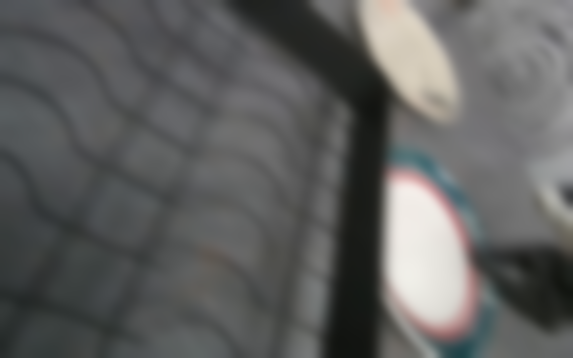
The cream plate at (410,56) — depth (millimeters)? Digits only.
514

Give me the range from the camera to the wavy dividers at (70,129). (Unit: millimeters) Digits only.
218

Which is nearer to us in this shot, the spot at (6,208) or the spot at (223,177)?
spot at (6,208)

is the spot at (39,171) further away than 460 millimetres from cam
no

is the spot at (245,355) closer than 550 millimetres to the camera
yes

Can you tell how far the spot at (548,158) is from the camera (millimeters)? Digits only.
653

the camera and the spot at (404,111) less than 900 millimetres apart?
yes

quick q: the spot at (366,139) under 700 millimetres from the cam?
yes

